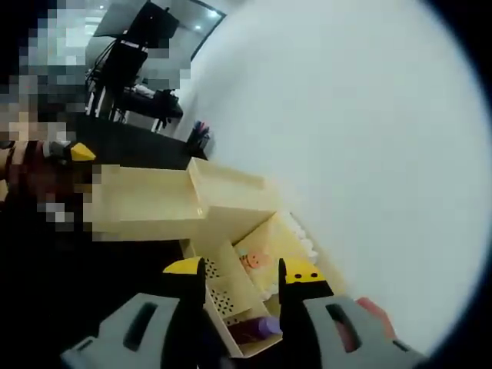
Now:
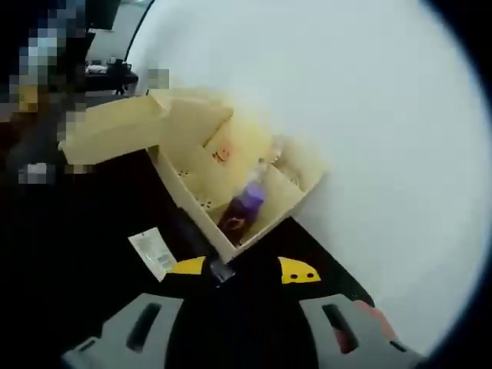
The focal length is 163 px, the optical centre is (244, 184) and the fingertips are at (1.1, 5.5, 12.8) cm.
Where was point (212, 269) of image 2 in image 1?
[221, 362]
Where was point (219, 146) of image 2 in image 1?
[250, 250]
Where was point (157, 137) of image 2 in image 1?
[190, 232]
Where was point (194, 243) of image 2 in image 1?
[208, 340]
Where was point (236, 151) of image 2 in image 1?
[265, 263]
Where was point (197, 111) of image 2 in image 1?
[234, 215]
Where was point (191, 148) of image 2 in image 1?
[221, 243]
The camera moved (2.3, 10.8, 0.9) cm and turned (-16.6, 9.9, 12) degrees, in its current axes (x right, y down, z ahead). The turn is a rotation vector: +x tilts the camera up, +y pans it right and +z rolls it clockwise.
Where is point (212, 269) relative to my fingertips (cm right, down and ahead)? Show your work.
Match in image 1: (221, 362)
Lens distortion: too large to triangulate
Depth by eye ≈ 16.9 cm
Right of the camera ≈ -3.7 cm
Down from the camera ≈ 10.0 cm
From the fingertips = (right, down, depth) − fingertips = (-3.7, 10.0, 16.9) − (1.1, 5.5, 12.8) = (-4.8, 4.5, 4.1) cm
Between the fingers? no
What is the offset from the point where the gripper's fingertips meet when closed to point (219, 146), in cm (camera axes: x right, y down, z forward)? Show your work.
Match in image 1: (250, 250)
Lens distortion: too large to triangulate
Depth by eye ≈ 30.4 cm
Right of the camera = (x − centre x) × depth / focal length = (219 − 244) × 30.4 / 163 = -4.7 cm
Down from the camera = (y − centre y) × depth / focal length = (146 − 184) × 30.4 / 163 = -7.1 cm
From the fingertips = (right, down, depth) − fingertips = (-4.7, -7.1, 30.4) − (1.1, 5.5, 12.8) = (-5.8, -12.6, 17.6) cm
Between the fingers? no
